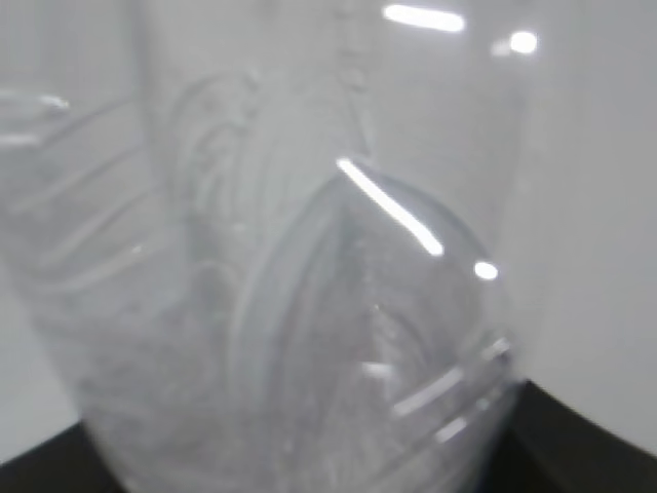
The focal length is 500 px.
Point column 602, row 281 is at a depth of 0.329 meters.
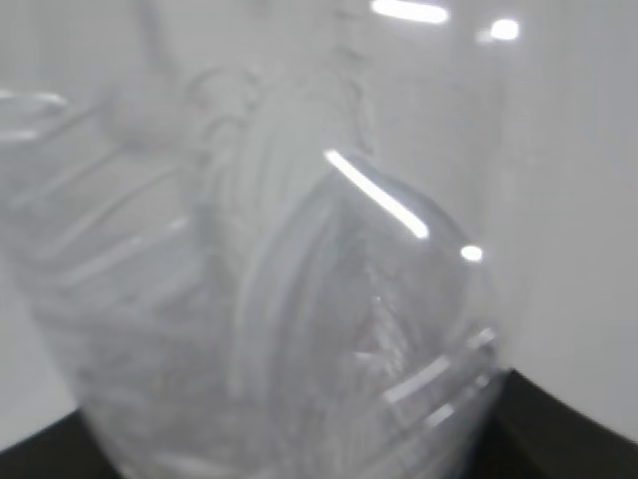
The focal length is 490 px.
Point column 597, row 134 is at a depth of 0.352 meters.
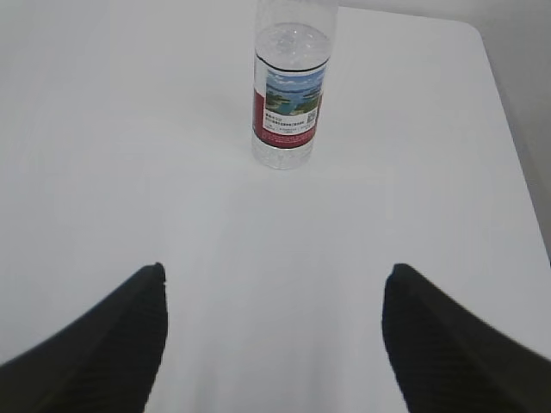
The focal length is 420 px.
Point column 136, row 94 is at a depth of 0.468 meters.
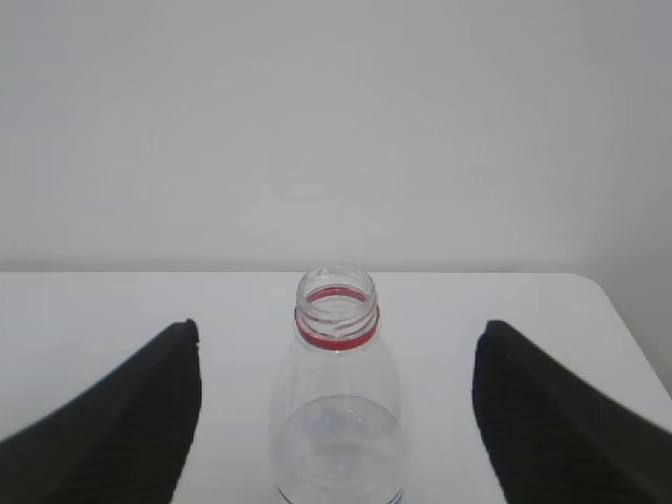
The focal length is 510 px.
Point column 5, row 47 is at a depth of 0.427 meters.
